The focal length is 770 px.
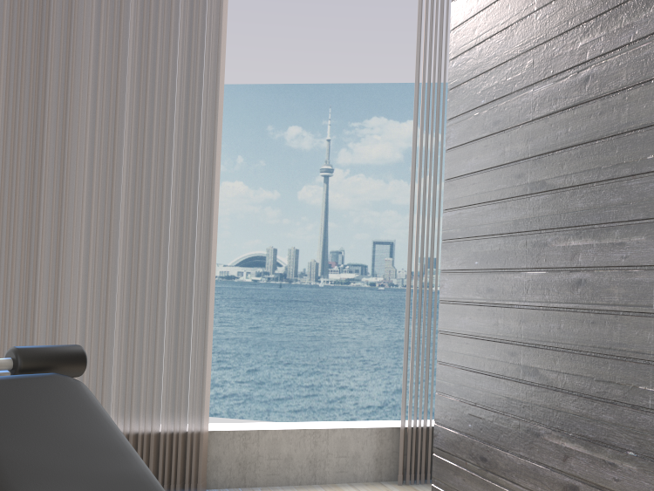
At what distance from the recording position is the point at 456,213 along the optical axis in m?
3.12

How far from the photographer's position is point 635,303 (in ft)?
6.85

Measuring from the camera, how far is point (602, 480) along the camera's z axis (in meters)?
2.16

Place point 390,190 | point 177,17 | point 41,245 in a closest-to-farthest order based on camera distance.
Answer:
point 41,245
point 177,17
point 390,190

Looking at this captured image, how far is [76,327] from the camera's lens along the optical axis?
10.5ft

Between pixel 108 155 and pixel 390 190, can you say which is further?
pixel 390 190

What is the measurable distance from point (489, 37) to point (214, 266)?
58.9 inches

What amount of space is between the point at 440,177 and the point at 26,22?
194 cm

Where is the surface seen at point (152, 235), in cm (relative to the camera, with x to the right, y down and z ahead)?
(-75, -4, 333)

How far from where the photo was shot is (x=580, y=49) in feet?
7.89

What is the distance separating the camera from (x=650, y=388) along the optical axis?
2.01 m

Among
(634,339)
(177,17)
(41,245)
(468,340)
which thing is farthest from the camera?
(177,17)

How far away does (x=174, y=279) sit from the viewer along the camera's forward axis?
334cm

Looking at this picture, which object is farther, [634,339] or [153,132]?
[153,132]

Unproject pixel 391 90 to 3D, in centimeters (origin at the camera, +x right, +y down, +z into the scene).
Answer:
(273, -658, 3309)

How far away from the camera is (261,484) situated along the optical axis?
138 inches

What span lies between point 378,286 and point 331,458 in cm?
2915

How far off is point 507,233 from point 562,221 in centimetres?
32

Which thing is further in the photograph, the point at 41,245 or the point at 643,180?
the point at 41,245

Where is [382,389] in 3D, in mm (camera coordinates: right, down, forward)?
(2335, 6067, 32353)

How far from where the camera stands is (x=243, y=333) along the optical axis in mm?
33743

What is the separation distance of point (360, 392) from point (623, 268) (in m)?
31.0

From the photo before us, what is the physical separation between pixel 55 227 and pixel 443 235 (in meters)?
1.60
